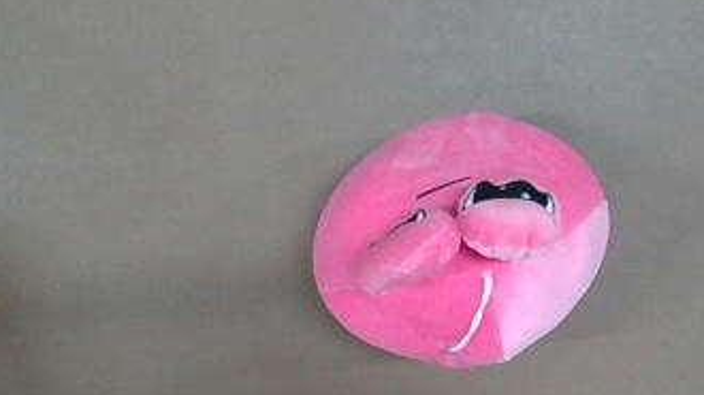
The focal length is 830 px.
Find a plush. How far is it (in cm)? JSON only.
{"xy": [466, 235], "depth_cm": 43.8}
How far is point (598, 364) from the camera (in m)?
0.627
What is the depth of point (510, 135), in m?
0.517
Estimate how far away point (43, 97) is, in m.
0.596
